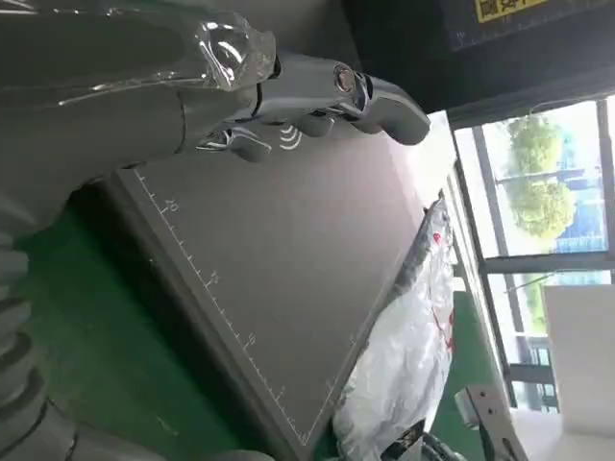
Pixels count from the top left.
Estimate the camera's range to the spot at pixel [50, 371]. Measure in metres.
0.198 metres

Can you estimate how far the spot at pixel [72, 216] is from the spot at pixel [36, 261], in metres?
0.027 metres

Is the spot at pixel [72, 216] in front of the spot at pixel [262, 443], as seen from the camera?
Yes

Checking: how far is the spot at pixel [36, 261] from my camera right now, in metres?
0.198 metres

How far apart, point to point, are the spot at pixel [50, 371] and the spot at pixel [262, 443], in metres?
0.136 metres

